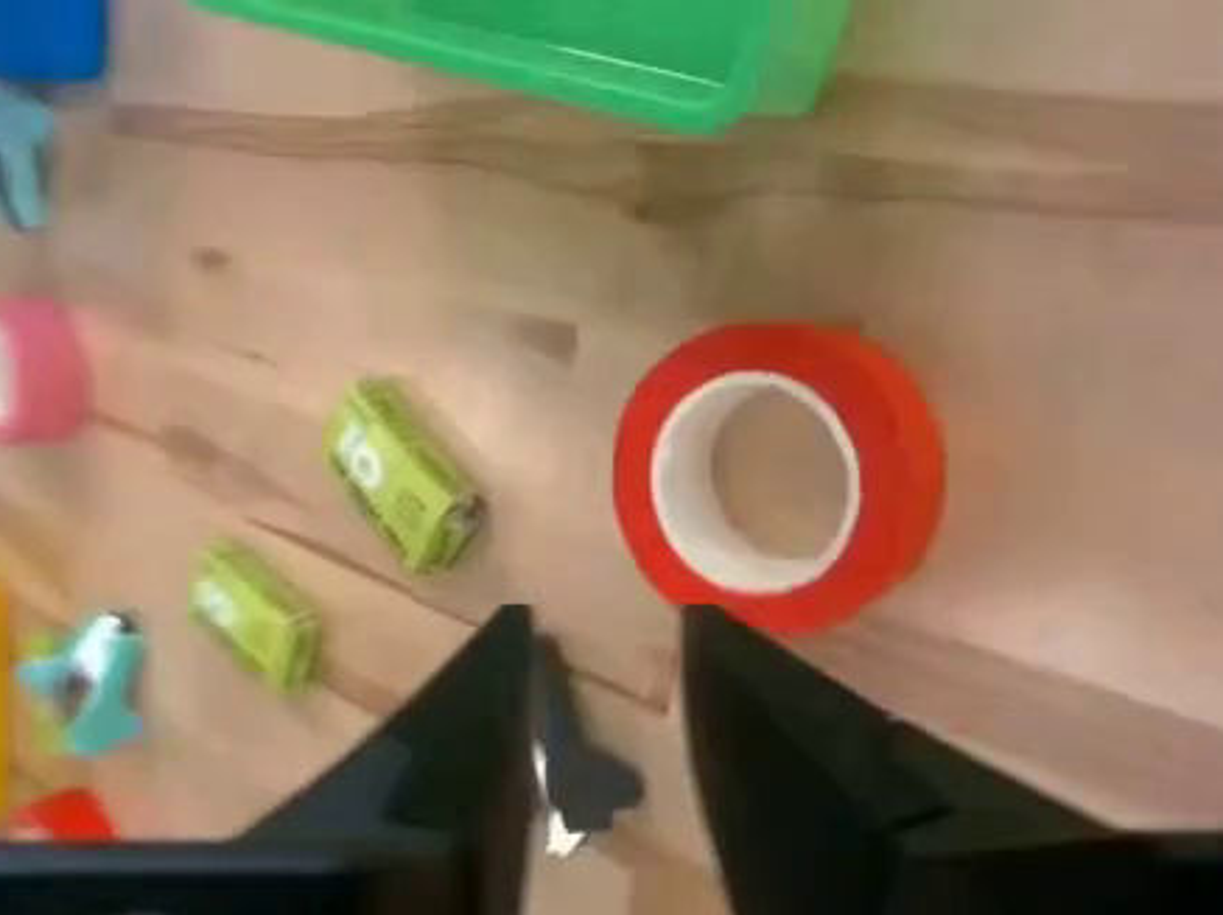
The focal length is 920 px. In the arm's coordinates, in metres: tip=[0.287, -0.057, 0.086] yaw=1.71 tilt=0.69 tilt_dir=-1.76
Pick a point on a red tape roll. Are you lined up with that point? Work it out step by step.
Red tape roll: pixel (785, 477)
Where the gripper would land if lowered straight down: (858, 551)
Error right in the picture ≈ -0.024 m
Error up in the picture ≈ 0.010 m
Picture right, in the arm's axes = (cos(yaw), sin(yaw)) = (cos(1.71), sin(1.71)) = (-0.139, 0.990)
Picture up, in the arm's axes = (-sin(yaw), cos(yaw)) = (-0.990, -0.139)
Move = error right × picture right + error up × picture up = -0.024 × (-0.139, 0.990) + 0.010 × (-0.990, -0.139) = (-0.007, -0.025) m
Goal = tip + move = (0.287, -0.057) + (-0.007, -0.025) = (0.280, -0.082) m
Length of the move = √((-0.007)² + (-0.025)²) = 0.026 m
Lined up (within 0.02 m)? 0.026 ≥ 0.02, so no
